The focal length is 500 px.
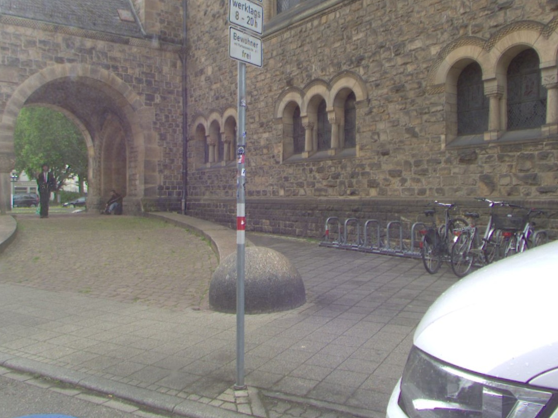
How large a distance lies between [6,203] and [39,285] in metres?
9.06

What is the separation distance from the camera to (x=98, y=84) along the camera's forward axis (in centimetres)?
1763

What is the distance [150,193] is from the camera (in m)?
18.3

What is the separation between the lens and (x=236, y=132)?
17.1 m

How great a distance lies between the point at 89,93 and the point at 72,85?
31.7 inches

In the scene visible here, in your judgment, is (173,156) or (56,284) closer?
(56,284)

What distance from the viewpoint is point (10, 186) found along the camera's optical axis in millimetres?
15493

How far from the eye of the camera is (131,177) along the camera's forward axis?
1920cm

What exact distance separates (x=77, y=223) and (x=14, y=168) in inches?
111

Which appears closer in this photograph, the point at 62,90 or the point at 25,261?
the point at 25,261

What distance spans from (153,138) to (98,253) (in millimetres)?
8583

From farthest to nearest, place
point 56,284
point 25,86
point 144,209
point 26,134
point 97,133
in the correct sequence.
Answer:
point 26,134
point 97,133
point 144,209
point 25,86
point 56,284

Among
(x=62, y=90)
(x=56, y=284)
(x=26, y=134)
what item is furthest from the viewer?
(x=26, y=134)

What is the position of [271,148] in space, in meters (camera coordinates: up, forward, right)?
(1.72, 14.81, -0.24)

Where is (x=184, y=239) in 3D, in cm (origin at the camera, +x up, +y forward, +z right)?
(-75, 1269, -245)

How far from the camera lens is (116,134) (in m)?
21.7

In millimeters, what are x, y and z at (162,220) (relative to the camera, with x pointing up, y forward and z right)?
(-363, 16946, -4023)

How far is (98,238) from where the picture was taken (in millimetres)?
12736

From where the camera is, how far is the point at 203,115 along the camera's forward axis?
17982 mm

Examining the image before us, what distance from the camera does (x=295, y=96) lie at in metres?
13.9

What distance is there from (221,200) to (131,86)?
209 inches

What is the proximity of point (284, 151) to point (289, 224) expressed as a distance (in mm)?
2013

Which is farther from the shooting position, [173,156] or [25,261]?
[173,156]
